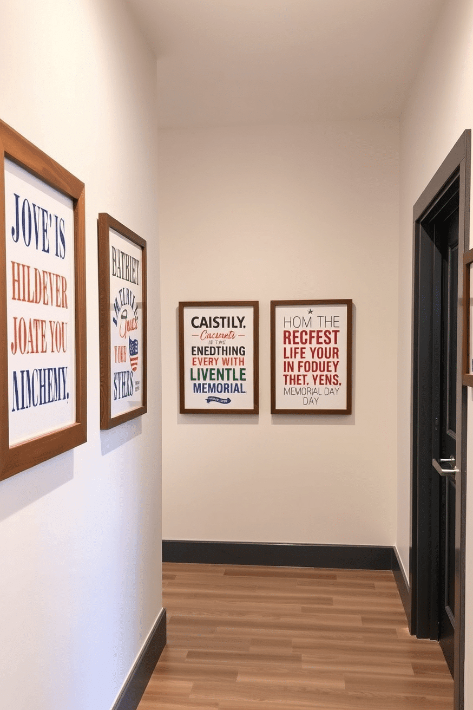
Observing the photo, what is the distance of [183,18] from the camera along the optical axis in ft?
8.38

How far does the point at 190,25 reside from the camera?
8.57ft

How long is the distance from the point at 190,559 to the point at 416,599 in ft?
4.98

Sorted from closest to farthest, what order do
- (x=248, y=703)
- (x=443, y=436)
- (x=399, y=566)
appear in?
(x=248, y=703) < (x=443, y=436) < (x=399, y=566)

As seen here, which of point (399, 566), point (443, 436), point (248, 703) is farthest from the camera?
point (399, 566)

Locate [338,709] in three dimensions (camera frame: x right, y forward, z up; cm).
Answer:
(38, 237, -133)

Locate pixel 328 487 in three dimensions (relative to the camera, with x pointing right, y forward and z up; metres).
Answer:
(0.56, 3.88, -0.80)

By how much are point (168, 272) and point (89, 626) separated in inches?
95.8

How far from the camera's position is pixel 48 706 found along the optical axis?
5.21 feet

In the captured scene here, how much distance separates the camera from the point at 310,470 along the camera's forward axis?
3.88m

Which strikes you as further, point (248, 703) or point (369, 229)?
point (369, 229)

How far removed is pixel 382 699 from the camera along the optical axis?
2.43 metres

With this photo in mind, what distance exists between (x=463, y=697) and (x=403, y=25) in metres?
2.49

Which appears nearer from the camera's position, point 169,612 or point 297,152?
point 169,612

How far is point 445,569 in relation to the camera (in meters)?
2.91

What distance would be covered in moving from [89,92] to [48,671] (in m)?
1.64

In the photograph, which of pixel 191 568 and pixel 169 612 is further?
pixel 191 568

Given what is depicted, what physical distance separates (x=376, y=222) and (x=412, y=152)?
2.02 feet

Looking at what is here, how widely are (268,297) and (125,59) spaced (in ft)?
5.82

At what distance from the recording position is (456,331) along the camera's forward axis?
278 cm

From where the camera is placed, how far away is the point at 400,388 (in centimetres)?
365

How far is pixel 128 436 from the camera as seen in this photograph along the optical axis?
2.37 metres

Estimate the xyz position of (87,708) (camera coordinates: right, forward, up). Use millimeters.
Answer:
(-442, 1872, -1047)
